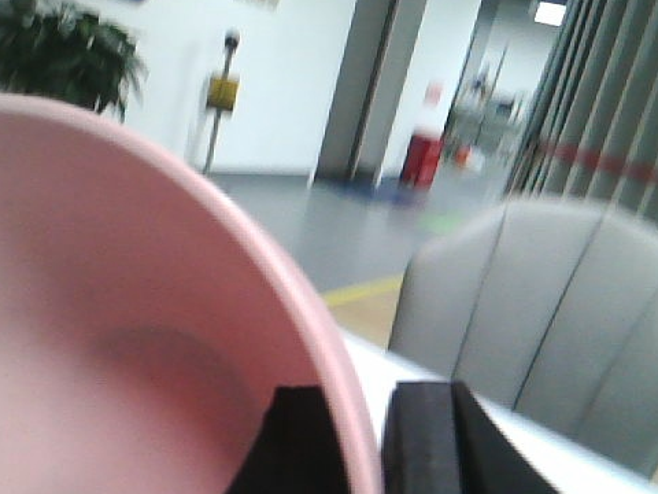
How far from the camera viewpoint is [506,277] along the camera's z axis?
112.4 cm

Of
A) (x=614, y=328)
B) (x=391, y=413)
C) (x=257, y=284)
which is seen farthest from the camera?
(x=614, y=328)

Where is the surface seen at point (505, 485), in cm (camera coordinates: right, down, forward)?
(2.2, 2.9, 8.2)

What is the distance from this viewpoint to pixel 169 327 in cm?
15.0

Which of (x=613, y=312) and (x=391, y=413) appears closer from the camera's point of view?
(x=391, y=413)

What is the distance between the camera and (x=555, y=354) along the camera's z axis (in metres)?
1.091

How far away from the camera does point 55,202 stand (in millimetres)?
130

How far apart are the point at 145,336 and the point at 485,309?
3.377ft

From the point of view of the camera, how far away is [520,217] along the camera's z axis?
1.131m

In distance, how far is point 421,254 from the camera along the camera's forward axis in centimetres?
111.2

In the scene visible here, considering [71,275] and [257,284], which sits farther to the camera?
[71,275]

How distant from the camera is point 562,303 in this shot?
110.0 cm

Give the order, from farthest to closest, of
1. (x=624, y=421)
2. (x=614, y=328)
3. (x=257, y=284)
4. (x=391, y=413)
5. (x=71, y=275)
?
1. (x=614, y=328)
2. (x=624, y=421)
3. (x=71, y=275)
4. (x=257, y=284)
5. (x=391, y=413)

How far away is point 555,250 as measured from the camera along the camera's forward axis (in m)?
1.111

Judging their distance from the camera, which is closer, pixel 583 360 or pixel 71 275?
pixel 71 275

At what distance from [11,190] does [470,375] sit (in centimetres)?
108.7

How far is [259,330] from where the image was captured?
131 mm

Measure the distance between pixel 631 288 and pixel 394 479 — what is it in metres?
1.044

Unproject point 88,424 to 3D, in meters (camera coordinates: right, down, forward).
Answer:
(-0.054, 0.040, 0.156)

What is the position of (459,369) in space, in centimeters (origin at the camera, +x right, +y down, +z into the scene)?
(22.5, 21.1, 115.1)

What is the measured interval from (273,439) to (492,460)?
0.099 feet

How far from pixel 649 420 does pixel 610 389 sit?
8.4 centimetres
